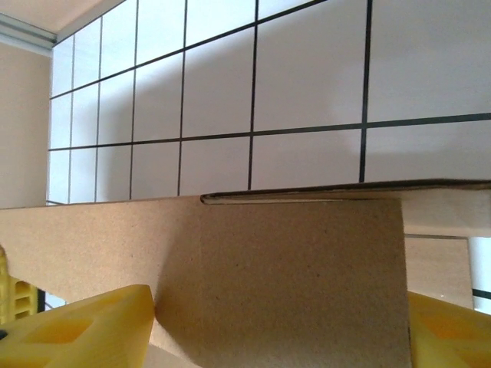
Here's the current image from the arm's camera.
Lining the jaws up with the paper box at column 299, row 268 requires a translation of 0.9 cm to the right and 2.9 cm up.
